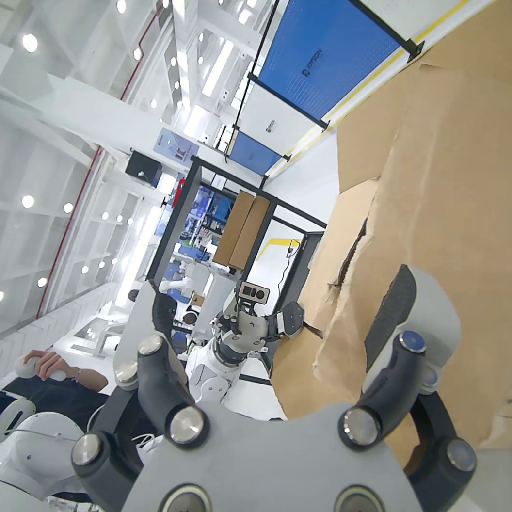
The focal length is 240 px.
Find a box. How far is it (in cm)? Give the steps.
Position in the image: (243, 203)
Endpoints: (219, 264), (247, 193)
Span in pixels = sqrt((247 - 219)**2 + (264 - 193)**2) = 76 px
True span ~ 29.2 cm
Depth = focal length * true span / span in pixels = 240 * 29.2 / 76 = 92.2 cm
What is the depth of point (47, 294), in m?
3.84
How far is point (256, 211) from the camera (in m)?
0.91
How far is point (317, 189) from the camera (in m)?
2.01
